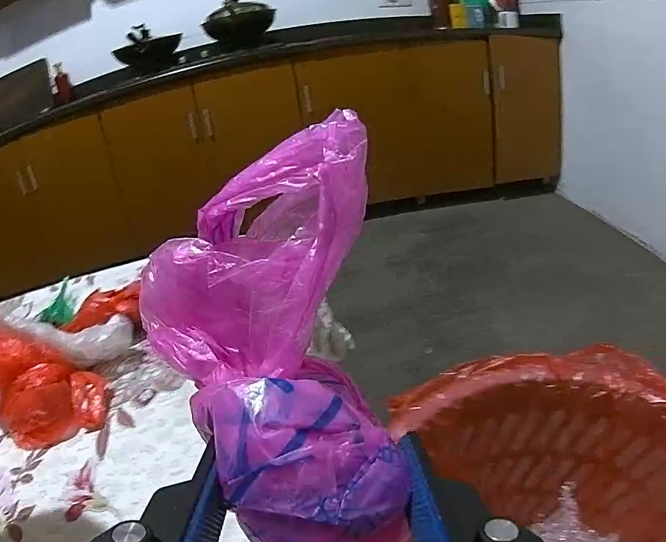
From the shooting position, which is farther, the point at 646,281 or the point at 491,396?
the point at 646,281

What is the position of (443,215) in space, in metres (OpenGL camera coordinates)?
(0.460, 0.236, -1.847)

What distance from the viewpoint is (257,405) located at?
9.9 centimetres

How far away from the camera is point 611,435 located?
0.28 meters

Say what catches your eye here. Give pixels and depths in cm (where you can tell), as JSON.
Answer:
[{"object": "green scrap", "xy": [57, 307], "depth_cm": 43.2}, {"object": "pink plastic bag", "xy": [273, 325], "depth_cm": 11.3}, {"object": "orange bin", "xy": [596, 442], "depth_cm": 29.3}, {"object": "clear bag", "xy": [83, 333]}]

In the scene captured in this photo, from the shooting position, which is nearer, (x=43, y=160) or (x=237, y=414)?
(x=237, y=414)

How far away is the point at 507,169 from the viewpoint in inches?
73.63

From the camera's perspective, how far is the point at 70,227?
161.9 cm

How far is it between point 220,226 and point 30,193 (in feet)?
6.10

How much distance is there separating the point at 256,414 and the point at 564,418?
0.29 m

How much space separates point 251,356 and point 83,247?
1.85 m

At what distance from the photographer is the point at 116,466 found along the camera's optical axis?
0.27 meters

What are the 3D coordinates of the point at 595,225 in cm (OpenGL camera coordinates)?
(107.4, 21.8, -163.4)

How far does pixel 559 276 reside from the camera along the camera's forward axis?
1.34 m

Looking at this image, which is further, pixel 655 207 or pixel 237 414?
pixel 655 207

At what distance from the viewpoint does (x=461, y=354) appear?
108.5 cm

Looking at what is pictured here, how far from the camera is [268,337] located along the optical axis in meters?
0.11

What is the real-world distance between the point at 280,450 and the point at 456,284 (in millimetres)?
1336
